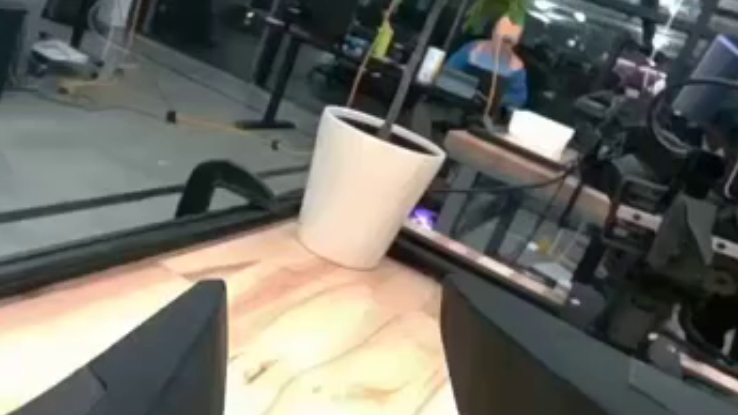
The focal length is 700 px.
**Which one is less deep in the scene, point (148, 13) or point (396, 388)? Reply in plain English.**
Pretty sure it's point (396, 388).

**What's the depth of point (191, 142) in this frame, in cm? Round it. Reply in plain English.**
I'd estimate 408 cm.

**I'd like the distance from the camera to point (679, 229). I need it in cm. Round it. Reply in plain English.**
Estimated at 57 cm.

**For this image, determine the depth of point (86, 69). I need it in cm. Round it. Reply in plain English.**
Roughly 415 cm.

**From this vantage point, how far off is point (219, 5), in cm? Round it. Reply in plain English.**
It's roughly 445 cm from the lens.

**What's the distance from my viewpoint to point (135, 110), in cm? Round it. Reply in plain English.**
It's 424 cm away.

